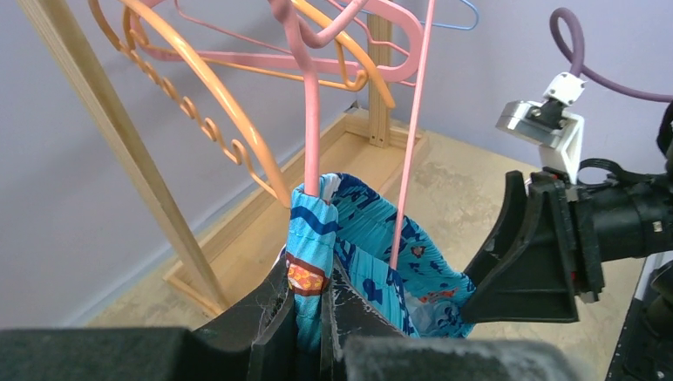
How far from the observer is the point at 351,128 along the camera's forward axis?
95.2 cm

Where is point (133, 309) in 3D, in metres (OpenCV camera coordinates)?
(-0.362, 0.213, 0.654)

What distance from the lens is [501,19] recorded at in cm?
73.1

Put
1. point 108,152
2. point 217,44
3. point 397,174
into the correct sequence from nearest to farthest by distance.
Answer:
point 108,152, point 217,44, point 397,174

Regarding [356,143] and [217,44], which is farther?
[356,143]

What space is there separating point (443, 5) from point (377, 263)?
0.782 meters

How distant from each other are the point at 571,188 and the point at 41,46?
0.612 m

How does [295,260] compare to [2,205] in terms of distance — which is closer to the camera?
[295,260]

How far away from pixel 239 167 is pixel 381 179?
1.046ft

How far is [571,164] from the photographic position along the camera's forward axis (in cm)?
26.5

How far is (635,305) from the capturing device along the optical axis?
0.566 metres

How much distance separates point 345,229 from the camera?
0.537 ft

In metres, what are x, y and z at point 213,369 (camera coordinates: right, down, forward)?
(-0.012, 0.018, 0.037)

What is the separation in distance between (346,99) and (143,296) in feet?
2.319

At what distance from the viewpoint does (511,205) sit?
0.320m

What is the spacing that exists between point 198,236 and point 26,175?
0.324m

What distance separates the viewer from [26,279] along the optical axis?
0.577 m

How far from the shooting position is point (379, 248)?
0.186 m

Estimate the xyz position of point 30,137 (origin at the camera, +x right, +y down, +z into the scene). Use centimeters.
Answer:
(-42.1, -7.3, 50.6)

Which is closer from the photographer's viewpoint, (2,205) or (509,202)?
(509,202)

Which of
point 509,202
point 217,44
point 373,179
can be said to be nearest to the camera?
point 509,202

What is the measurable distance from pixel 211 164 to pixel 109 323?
345 mm

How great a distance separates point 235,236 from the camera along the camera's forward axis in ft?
2.417
